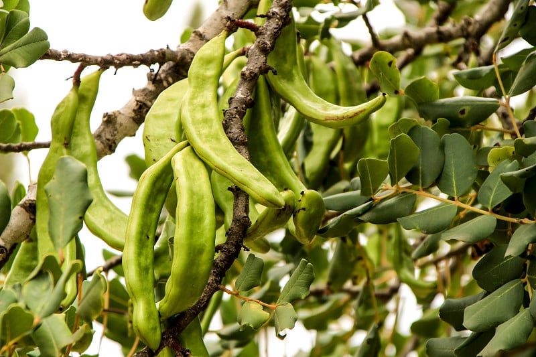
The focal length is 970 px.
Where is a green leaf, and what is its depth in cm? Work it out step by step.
Position in the image: (67, 199)
Opposite edges: (60, 248), (72, 157)
Span in pixels = √((72 - 60)² + (248 - 157)²) = 92 px
Actual span ≈ 6.2 cm
Depth = focal length × actual span / span in pixels = 970 × 6.2 / 92 = 65.4 cm
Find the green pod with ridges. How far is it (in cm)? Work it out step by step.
Position in the image: (145, 248)
Opposite edges: (139, 336), (175, 145)
Span in pixels = √((175 - 139)² + (336 - 145)²) = 194 px
Actual span ≈ 13.5 cm
Depth = focal length × actual span / span in pixels = 970 × 13.5 / 194 = 67.5 cm
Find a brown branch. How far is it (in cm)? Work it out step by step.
Position in the image: (115, 59)
Opposite edges: (41, 57), (178, 57)
Span in pixels = 178 - 41 = 137 px
Actual span ≈ 11.2 cm
Depth = focal length × actual span / span in pixels = 970 × 11.2 / 137 = 79.3 cm
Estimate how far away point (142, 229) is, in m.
0.680
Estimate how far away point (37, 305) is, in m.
0.620
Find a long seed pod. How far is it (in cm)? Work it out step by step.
Position in the image: (212, 126)
Opposite edges: (193, 59), (262, 204)
Span in pixels = √((262 - 193)² + (204 - 59)²) = 161 px
Actual span ≈ 11.7 cm
Depth = focal length × actual span / span in pixels = 970 × 11.7 / 161 = 70.5 cm
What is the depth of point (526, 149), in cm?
71.8
